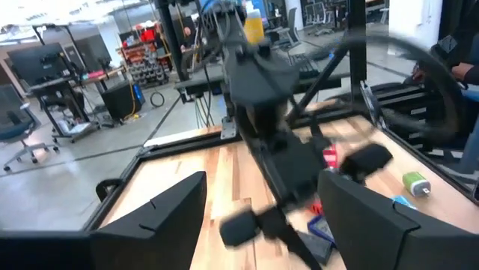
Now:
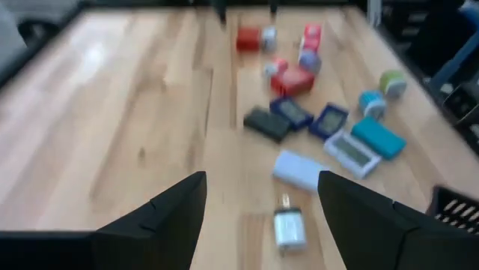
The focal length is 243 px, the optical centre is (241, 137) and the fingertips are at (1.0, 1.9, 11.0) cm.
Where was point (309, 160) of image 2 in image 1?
out of view
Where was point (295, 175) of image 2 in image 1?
out of view
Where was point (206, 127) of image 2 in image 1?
[255, 259]
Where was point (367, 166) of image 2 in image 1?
out of view
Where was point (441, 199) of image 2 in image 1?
out of view
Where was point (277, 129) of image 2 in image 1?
[321, 251]
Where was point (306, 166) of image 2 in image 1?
out of view
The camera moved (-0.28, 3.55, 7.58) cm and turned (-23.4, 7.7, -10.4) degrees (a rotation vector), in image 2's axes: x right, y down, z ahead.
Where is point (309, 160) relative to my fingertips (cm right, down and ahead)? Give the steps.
In image 1: out of view, so can't triangulate
Estimated depth ≈ 30.0 cm
Right of the camera = (x − centre x) × depth / focal length = (309 − 241) × 30.0 / 243 = 8.4 cm
Down from the camera = (y − centre y) × depth / focal length = (160 − 137) × 30.0 / 243 = 2.8 cm
Offset = (right, down, depth) − fingertips = (8.4, 2.8, 30.0) − (1.0, 1.9, 11.0) = (7.4, 0.9, 19.0) cm
Between the fingers? no
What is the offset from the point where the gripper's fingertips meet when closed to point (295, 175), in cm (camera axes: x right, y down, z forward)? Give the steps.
In image 1: out of view, so can't triangulate
Estimated depth ≈ 28.5 cm
Right of the camera = (x − centre x) × depth / focal length = (295 − 241) × 28.5 / 243 = 6.3 cm
Down from the camera = (y − centre y) × depth / focal length = (175 − 137) × 28.5 / 243 = 4.5 cm
Offset = (right, down, depth) − fingertips = (6.3, 4.5, 28.5) − (1.0, 1.9, 11.0) = (5.3, 2.6, 17.5) cm
Between the fingers? no
